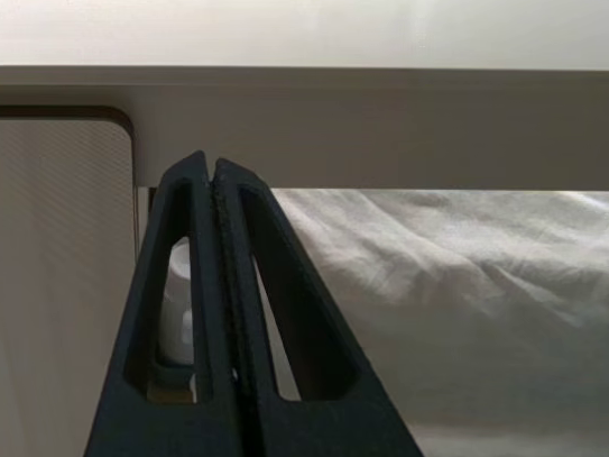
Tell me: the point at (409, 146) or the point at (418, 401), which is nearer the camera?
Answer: The point at (409, 146) is closer to the camera.
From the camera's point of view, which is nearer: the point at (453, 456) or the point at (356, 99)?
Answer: The point at (356, 99) is closer.
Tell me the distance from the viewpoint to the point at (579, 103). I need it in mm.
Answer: 499 millimetres or so.
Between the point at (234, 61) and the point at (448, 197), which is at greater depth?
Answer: The point at (448, 197) is deeper.
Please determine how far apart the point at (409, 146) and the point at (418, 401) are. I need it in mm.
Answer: Around 428 millimetres.
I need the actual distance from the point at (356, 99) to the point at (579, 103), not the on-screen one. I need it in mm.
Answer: Around 140 millimetres, point to point.
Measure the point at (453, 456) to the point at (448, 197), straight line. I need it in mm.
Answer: They're about 283 millimetres apart.
